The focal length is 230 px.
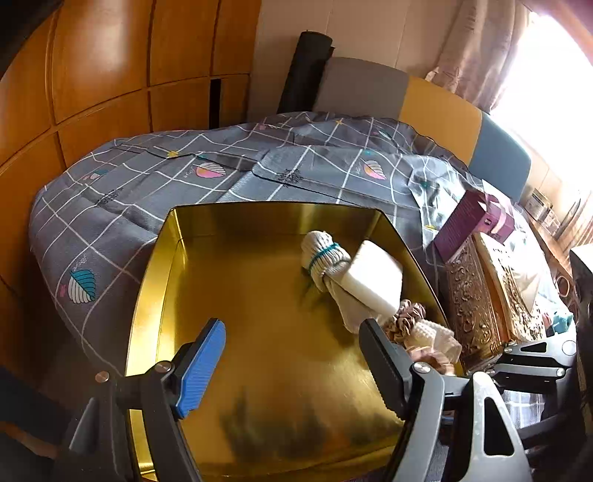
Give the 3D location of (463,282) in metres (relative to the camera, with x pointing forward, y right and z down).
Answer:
(0.215, 0.207, 0.029)

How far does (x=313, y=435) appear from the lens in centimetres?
15.1

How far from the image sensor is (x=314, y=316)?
0.234 meters

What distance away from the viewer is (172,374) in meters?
0.068

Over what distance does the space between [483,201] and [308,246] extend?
0.274 meters

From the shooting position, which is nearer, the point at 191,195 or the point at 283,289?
the point at 283,289

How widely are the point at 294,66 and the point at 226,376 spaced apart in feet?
4.128

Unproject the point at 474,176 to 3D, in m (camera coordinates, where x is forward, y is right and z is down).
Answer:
(0.700, 0.798, -0.358)

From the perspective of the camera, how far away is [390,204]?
386 millimetres

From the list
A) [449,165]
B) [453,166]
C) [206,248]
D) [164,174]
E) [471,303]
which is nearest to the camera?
[471,303]

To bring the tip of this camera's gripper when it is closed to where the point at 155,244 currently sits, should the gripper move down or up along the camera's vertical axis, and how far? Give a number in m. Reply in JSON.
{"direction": "up", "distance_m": 0.049}

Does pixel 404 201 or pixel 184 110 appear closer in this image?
pixel 404 201

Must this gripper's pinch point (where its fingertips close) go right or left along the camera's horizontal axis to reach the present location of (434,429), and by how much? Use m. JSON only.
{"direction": "right", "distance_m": 0.041}

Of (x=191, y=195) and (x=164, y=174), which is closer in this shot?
(x=191, y=195)

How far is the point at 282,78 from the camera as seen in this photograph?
1035mm

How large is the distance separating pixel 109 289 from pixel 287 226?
24.6cm

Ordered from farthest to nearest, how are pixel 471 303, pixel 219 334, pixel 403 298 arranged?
pixel 403 298 > pixel 471 303 > pixel 219 334

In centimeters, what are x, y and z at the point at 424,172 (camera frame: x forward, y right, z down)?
(54.1, 38.4, -24.9)

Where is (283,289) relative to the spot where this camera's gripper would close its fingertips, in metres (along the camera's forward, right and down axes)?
(0.121, -0.009, -0.001)

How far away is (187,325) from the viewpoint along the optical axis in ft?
0.673

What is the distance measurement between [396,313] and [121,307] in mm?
295

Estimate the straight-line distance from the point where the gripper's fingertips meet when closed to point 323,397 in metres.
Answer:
0.106

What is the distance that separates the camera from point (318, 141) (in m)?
0.547

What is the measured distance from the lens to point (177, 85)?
2.129 feet

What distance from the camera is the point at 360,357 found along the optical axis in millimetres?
207

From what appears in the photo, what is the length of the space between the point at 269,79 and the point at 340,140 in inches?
36.25

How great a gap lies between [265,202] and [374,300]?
0.548 feet
